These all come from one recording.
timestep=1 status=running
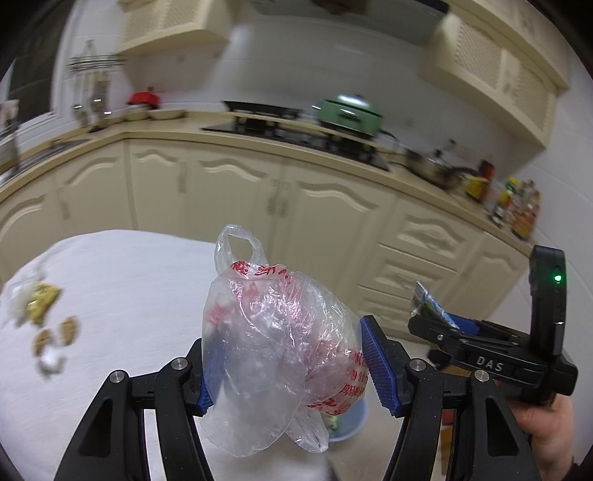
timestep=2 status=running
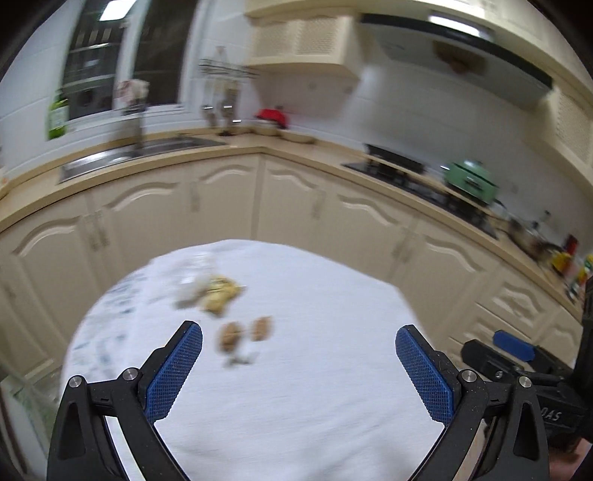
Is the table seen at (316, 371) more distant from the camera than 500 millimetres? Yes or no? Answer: No
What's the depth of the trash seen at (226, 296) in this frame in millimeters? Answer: 385 millimetres
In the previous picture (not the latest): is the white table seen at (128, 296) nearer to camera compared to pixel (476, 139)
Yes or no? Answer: Yes
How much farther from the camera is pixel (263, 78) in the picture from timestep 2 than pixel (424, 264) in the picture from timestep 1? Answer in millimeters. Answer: 594 millimetres
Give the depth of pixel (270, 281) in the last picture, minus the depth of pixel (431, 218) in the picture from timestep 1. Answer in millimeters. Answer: -433 millimetres
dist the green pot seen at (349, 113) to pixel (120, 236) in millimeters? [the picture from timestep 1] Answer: 845 millimetres
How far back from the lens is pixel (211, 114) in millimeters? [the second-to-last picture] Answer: 1311 millimetres
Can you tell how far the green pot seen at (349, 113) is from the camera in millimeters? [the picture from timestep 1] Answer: 824 millimetres
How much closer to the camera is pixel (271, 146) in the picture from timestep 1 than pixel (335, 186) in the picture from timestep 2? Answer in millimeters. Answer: 272 millimetres
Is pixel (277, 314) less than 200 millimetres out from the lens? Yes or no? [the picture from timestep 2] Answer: No
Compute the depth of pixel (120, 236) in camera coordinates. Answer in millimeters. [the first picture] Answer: 380 millimetres
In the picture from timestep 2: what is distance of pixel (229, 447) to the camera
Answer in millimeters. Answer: 179 millimetres
